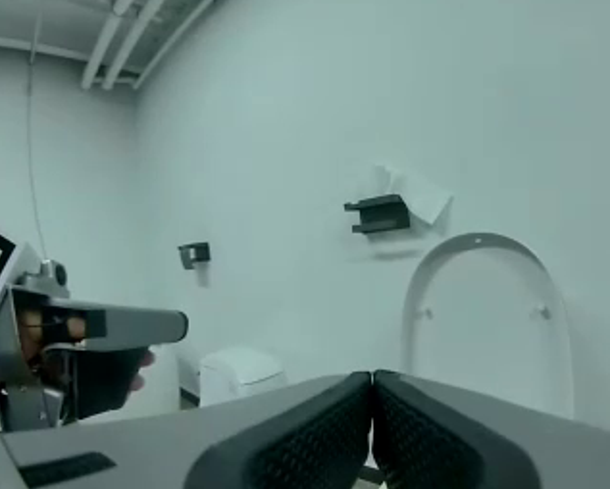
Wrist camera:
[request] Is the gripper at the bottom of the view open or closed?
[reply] The gripper is closed, with its two dark textured fingertips touching.
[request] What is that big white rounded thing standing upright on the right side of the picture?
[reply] It is a raised toilet seat or lid.
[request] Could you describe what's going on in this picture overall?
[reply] This looks like a restroom with pale, greenish-tinted walls, white toilet fixtures and dark holders mounted on the wall. Gripper jaws fill the bottom of the view, and on the left a hand is holding another gripper-like device. Pipes run along the ceiling in the upper left.
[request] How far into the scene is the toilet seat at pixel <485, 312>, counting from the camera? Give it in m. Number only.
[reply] 0.529
